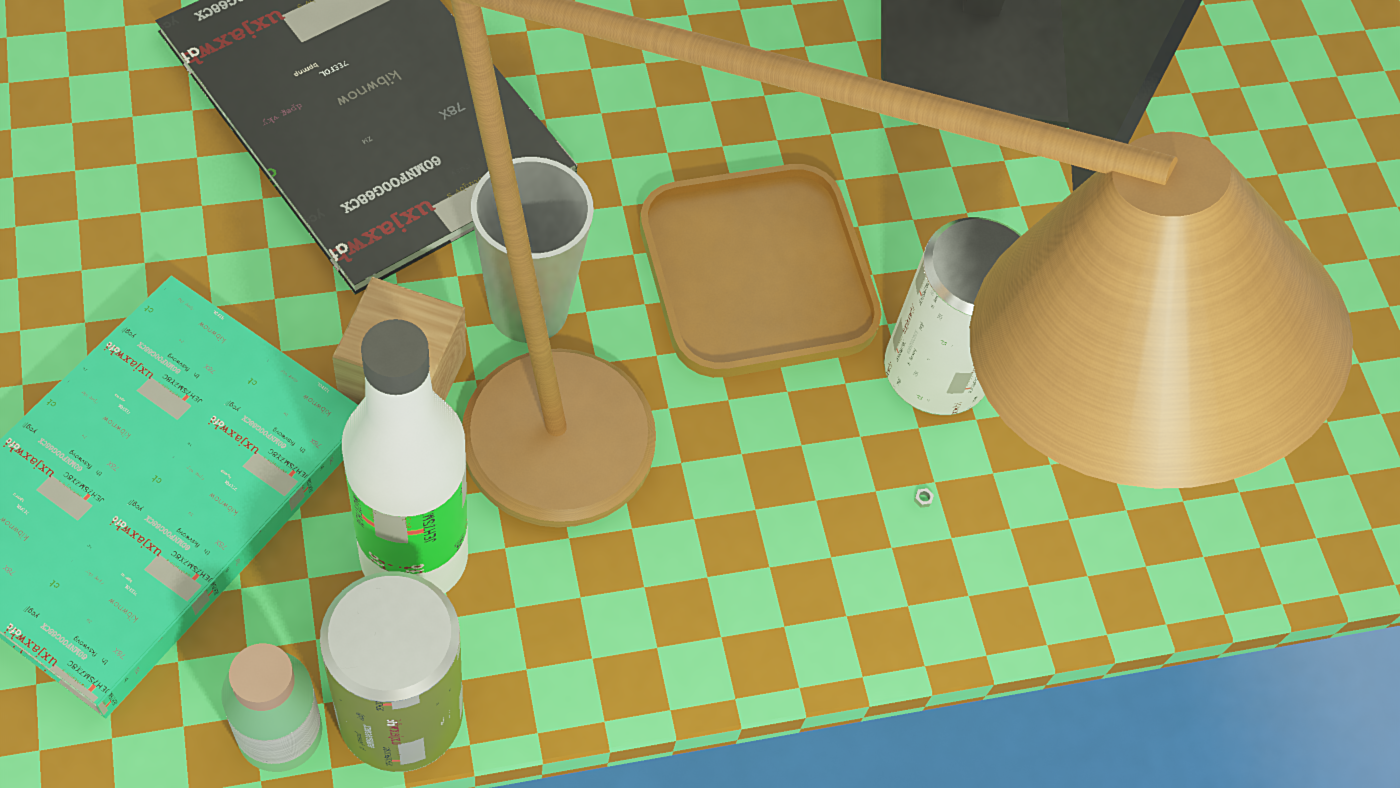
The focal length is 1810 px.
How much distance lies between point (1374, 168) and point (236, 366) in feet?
2.470

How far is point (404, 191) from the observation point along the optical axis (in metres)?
1.111

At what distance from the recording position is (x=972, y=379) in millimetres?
1047

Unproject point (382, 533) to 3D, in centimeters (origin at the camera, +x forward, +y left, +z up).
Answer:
(91.9, 16.2, -7.1)

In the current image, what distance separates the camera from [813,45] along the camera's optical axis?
1.214 meters

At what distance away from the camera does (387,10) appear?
1.177 metres

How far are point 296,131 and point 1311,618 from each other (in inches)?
26.69

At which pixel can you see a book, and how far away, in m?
[152,488], 0.990 m

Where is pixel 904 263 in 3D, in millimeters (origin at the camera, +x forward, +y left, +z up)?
(1138, -129, 82)

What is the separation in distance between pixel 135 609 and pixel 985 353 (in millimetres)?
502

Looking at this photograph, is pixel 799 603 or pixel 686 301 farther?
pixel 686 301

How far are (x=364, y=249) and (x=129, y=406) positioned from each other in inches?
6.65

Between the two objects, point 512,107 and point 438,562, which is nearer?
point 438,562

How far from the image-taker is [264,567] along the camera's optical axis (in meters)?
0.998

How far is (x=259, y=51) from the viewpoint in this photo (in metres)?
1.151

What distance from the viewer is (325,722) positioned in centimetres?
96.0

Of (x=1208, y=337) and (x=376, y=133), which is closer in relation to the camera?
(x=1208, y=337)

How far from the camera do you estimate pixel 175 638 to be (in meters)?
0.969
